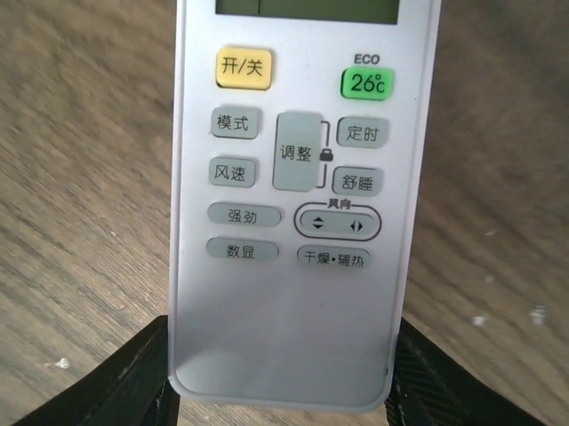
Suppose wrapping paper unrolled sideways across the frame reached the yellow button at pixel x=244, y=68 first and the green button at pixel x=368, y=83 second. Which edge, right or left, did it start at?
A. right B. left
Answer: B. left
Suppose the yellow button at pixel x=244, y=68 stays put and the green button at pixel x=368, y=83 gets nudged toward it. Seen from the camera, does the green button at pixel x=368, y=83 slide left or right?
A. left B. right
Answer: A. left
